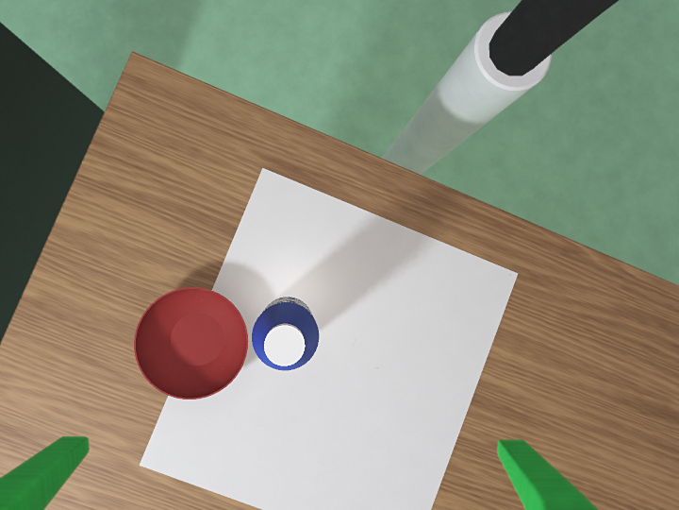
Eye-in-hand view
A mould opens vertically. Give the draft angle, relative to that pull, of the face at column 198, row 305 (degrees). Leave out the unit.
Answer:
59
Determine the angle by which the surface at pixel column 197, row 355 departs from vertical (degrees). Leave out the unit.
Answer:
90
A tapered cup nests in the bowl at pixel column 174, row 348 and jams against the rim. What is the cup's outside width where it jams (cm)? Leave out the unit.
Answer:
10.8
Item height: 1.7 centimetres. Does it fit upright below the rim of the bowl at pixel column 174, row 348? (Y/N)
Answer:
Y
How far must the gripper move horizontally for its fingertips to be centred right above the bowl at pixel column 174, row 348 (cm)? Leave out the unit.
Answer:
10.3
